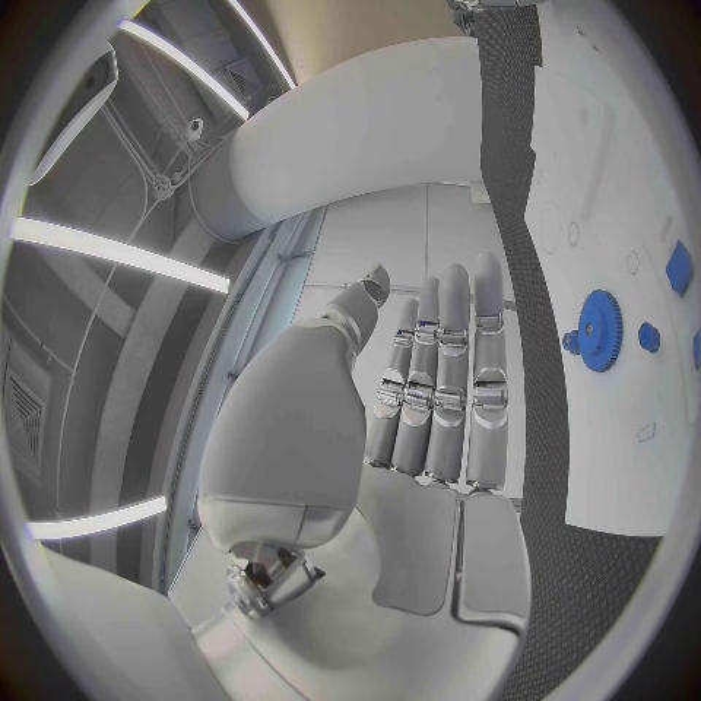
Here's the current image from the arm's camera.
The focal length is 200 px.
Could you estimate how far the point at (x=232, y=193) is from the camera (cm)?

130.1

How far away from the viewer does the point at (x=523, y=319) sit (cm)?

28.7

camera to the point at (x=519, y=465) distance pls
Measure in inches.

26.8

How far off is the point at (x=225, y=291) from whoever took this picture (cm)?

136.6

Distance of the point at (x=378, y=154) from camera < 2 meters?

Yes

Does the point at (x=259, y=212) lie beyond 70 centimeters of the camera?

Yes

